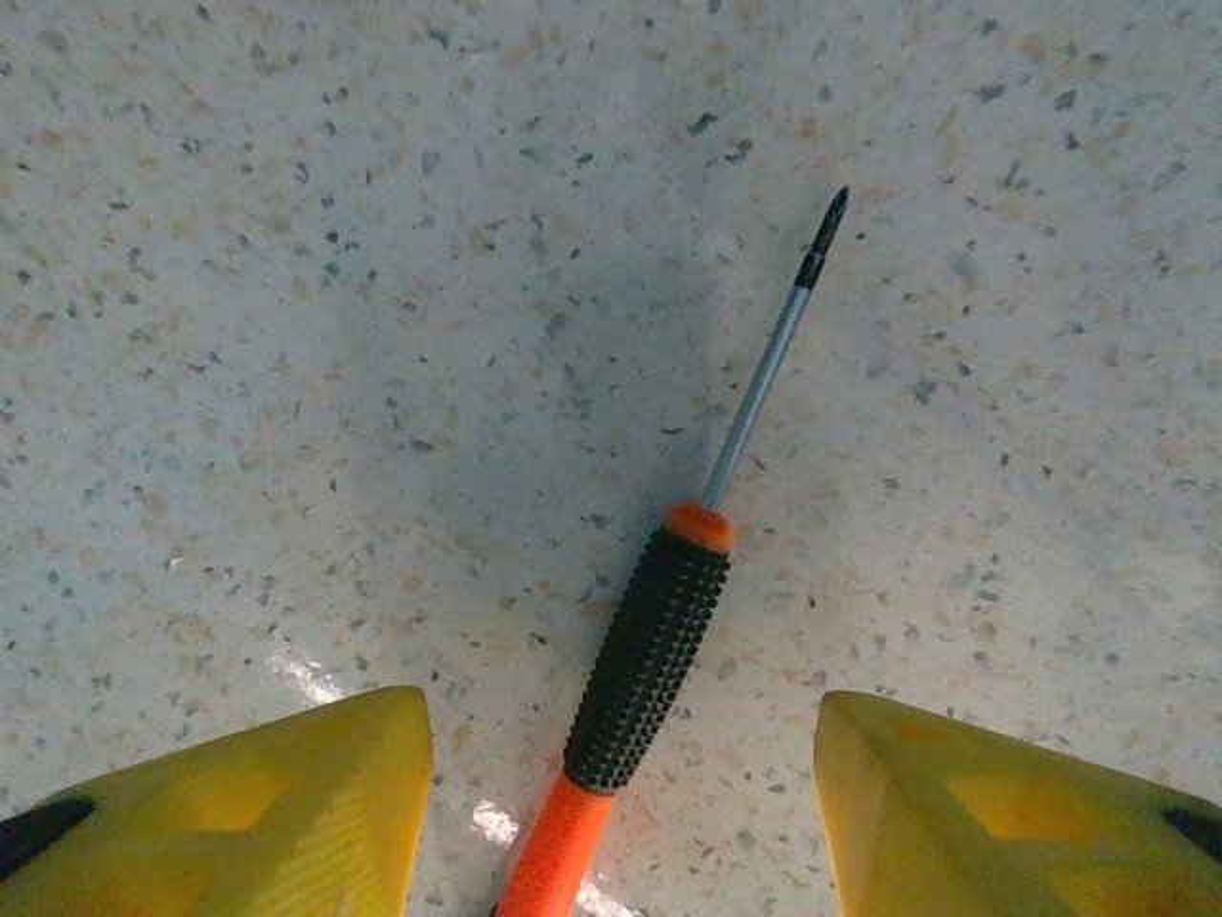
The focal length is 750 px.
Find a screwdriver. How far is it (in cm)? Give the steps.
Position in the image: (669, 602)
Edge pixels: (649, 542), (725, 575)
Size in the image = √((725 − 649)² + (575 − 542)²) = 83 px
Actual size ≈ 1.2 cm
Distance from the camera = focal length × actual size ÷ size in the image = 750 × 1.2 ÷ 83 = 10.8 cm
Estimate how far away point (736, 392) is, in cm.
11.4
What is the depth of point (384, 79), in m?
0.11
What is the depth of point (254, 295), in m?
0.11
